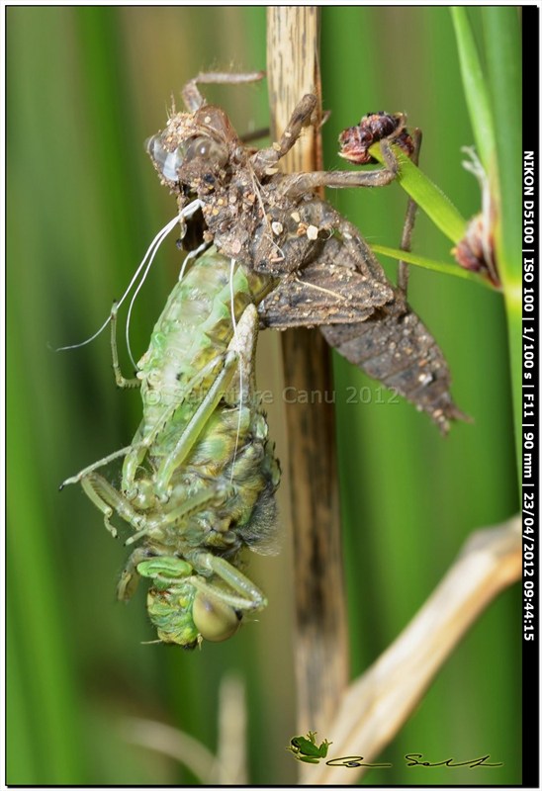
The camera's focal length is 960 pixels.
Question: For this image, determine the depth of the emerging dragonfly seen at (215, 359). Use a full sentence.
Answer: The z-distance from the camera to the emerging dragonfly seen at (215, 359) is 5.0 cm.

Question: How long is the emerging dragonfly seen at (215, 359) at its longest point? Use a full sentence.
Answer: Judging from the image, the emerging dragonfly seen at (215, 359) is about 3.0 cm long.

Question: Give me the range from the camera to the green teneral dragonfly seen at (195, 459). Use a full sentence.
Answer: The green teneral dragonfly seen at (195, 459) appears at a camera distance of 5.2 cm.

